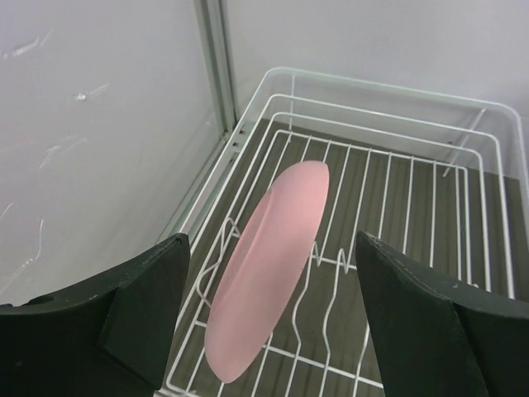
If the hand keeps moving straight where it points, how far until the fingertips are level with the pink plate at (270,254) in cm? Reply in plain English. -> The approach depth from the fingertips to the pink plate is about 2.4 cm.
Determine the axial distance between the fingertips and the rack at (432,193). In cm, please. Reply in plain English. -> Moving straight along its axis, the tool tip reaches the level of the rack after 21.0 cm.
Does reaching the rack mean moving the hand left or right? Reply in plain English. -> The side of the gripper that the rack is on is the right.
